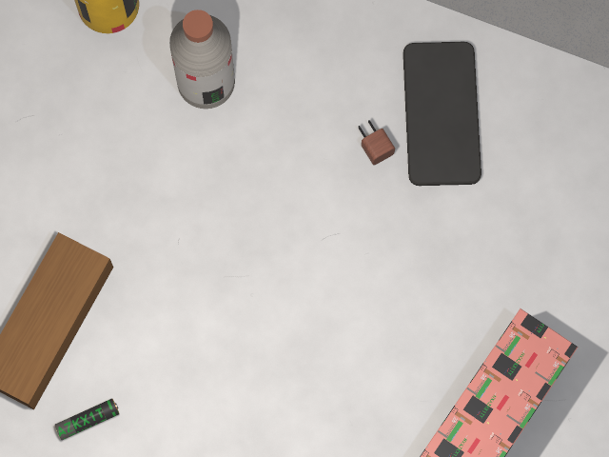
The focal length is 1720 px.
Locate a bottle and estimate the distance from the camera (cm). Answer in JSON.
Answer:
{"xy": [203, 60], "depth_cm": 174.3}

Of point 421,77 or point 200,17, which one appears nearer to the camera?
point 200,17

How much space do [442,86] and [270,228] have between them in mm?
244

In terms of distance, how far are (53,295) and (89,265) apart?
0.05 metres

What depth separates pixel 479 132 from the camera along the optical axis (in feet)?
6.09

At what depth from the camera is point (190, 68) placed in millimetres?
1751

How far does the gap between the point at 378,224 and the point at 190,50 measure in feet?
0.92

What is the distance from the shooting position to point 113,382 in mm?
1791

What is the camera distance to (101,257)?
1.78 m

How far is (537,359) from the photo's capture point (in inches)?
67.90

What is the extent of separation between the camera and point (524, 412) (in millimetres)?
1711

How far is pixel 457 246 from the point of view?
72.07 inches

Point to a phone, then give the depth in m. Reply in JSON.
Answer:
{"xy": [442, 113], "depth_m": 1.859}

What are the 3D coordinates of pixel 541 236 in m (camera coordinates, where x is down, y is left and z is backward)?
(0.009, -0.253, -1.834)

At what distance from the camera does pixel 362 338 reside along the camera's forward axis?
1.80m

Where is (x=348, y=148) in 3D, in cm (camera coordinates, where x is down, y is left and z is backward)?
(-8.7, -4.8, -185.8)

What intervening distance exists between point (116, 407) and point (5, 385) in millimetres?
116
